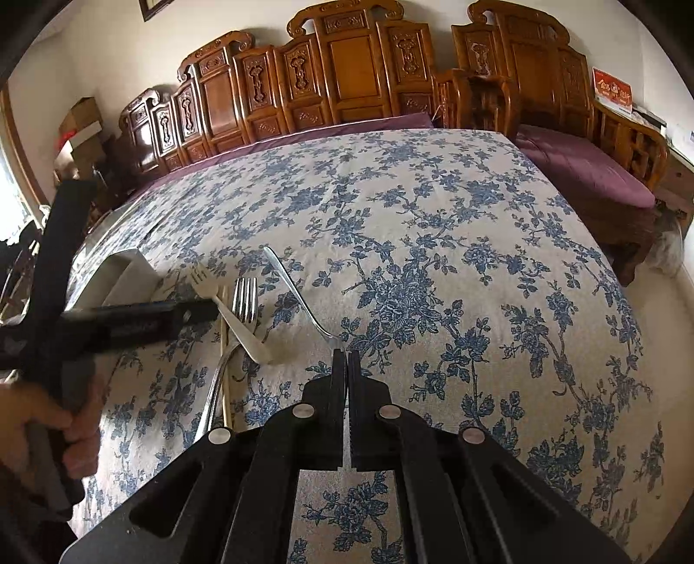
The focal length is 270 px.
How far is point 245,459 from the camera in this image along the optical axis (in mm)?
63

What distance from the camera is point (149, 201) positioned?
58.2 cm

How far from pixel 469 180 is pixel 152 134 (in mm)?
1871

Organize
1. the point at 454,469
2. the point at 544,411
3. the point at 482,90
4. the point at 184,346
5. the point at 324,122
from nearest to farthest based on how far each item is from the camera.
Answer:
the point at 454,469
the point at 544,411
the point at 184,346
the point at 482,90
the point at 324,122

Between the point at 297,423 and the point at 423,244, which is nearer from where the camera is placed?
the point at 297,423

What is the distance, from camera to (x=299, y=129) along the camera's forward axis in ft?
3.53

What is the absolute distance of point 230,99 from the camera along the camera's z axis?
3.293 ft

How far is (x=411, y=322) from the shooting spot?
0.19 meters

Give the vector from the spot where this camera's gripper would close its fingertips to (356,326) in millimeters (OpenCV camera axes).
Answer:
(7, -11, 66)

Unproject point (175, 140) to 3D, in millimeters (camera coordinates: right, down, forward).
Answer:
(-1021, -914, 1173)

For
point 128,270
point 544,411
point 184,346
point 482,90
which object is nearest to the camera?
point 544,411

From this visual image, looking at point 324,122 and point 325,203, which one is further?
point 324,122

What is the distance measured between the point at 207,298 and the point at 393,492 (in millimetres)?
237

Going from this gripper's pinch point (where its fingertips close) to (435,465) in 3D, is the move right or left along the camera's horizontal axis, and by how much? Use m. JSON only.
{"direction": "right", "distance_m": 0.021}

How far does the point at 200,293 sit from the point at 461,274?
0.844ft

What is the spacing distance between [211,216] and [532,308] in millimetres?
441

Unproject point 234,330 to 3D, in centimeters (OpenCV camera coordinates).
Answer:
(-9.3, 3.1, 20.8)

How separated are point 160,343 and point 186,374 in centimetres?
6.2

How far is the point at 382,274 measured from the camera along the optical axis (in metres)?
0.23

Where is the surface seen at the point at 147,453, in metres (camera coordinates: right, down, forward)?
(-0.165, 0.134, 0.146)

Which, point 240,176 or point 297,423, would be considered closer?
point 297,423

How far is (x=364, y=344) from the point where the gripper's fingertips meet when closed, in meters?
0.06

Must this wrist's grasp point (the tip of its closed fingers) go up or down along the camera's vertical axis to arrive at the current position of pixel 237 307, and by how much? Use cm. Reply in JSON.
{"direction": "up", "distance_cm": 2.3}

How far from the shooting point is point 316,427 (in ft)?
0.24

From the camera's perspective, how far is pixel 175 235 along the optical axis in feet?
1.22

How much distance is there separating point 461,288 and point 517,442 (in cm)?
12.4

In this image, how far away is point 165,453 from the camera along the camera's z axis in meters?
0.15
